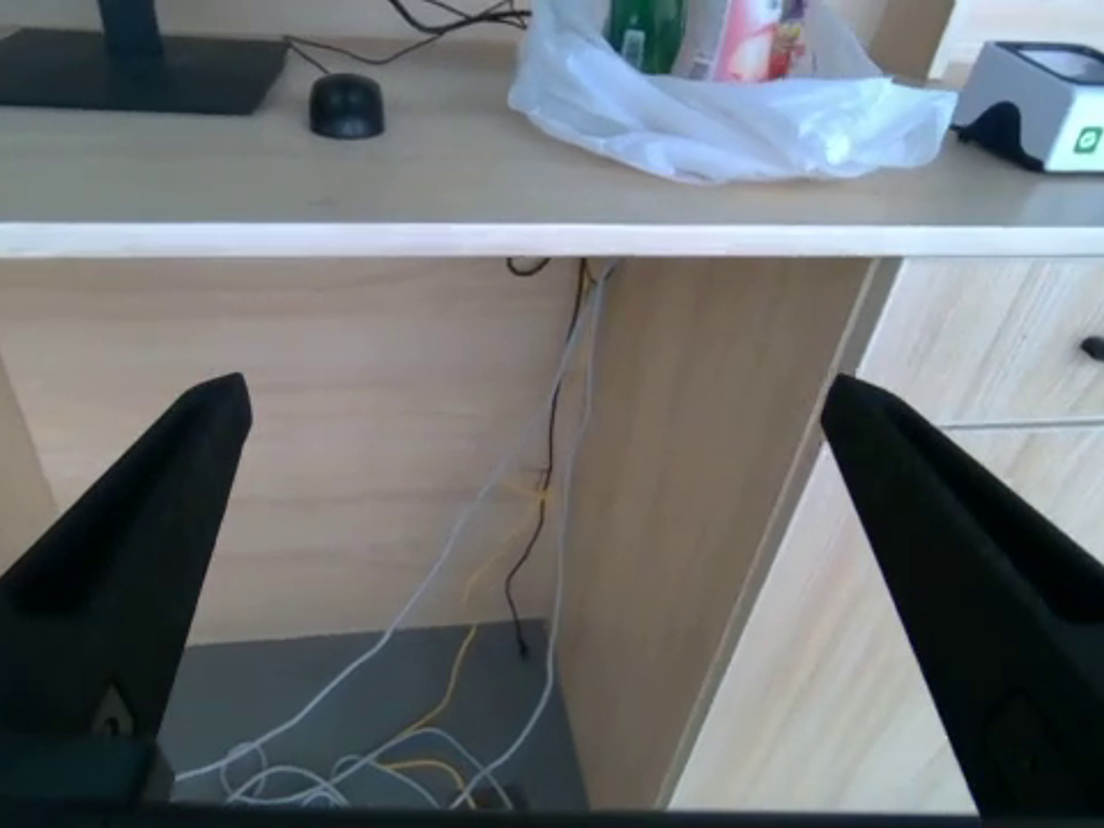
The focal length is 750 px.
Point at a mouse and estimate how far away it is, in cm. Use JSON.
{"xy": [346, 102], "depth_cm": 48.7}
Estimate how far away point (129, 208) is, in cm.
38.4
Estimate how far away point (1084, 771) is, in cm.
7.2
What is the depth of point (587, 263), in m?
0.87
